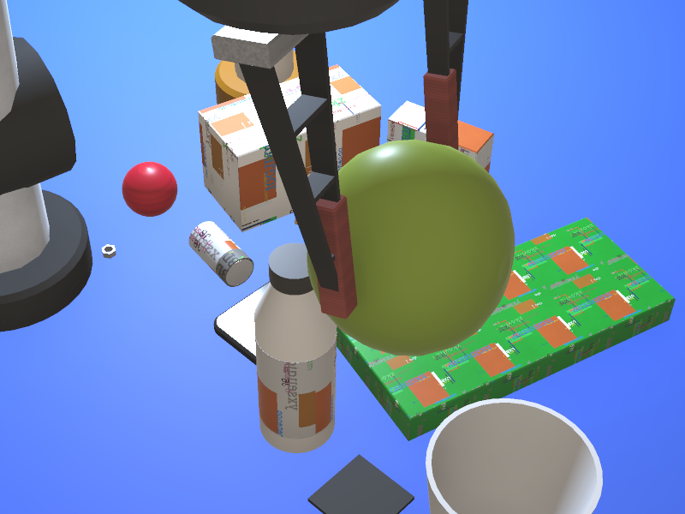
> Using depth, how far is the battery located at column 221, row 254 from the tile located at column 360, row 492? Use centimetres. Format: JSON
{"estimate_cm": 22}
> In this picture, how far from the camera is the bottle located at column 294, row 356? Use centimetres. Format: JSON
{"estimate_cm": 67}
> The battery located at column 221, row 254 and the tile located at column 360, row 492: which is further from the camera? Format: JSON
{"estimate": "battery"}
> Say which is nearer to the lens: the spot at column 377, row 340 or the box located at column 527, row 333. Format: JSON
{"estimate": "spot at column 377, row 340"}
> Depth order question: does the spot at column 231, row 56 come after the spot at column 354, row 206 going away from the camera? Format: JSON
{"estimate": false}
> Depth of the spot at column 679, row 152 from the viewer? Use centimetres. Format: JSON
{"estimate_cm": 97}
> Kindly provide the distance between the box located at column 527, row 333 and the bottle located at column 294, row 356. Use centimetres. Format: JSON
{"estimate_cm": 19}
